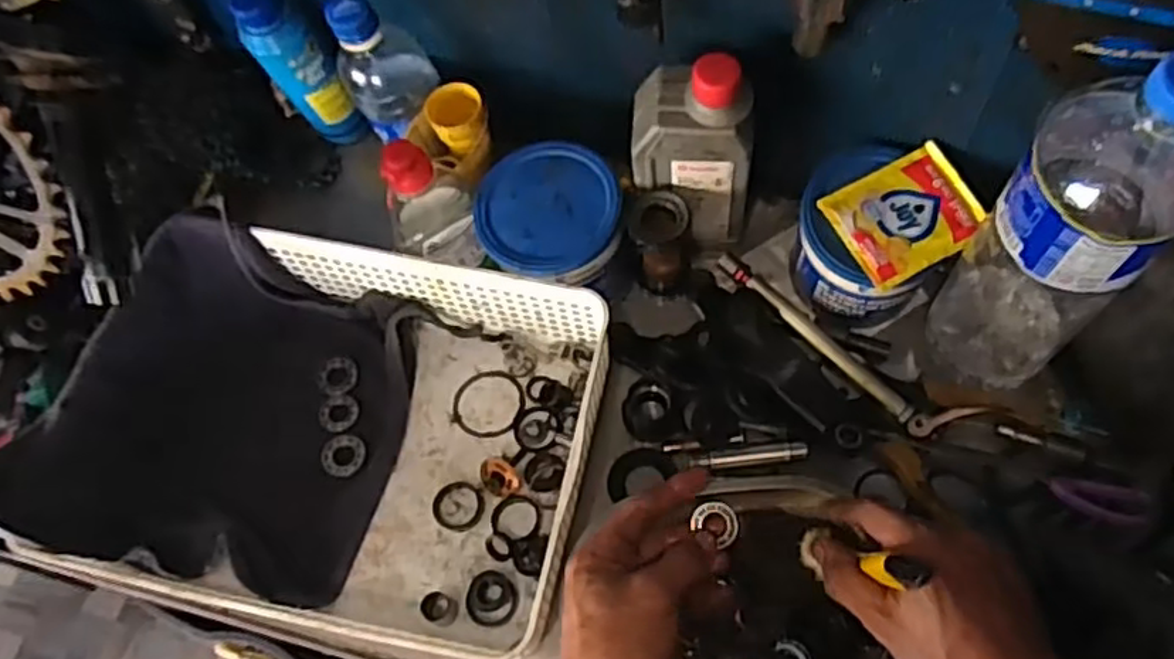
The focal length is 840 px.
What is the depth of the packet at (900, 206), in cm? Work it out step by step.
Edges: (845, 247), (965, 181)
Actual size ≈ 9.4 cm
Size in pixels = √((965 − 845)² + (247 − 181)²) = 137 px
Distance = focal length × actual size / size in pixels = 840 × 9.4 / 137 = 57.6 cm
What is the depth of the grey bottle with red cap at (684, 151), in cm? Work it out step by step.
Edges: (711, 51), (711, 250)
Actual size ≈ 14.0 cm
Size in pixels = 250 − 51 = 199 px
Distance = focal length × actual size / size in pixels = 840 × 14.0 / 199 = 59.1 cm
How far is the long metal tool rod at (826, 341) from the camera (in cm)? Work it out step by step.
Edges: (719, 256), (923, 427)
Actual size ≈ 19.7 cm
Size in pixels = √((923 − 719)² + (427 − 256)²) = 266 px
Distance = focal length × actual size / size in pixels = 840 × 19.7 / 266 = 62.2 cm
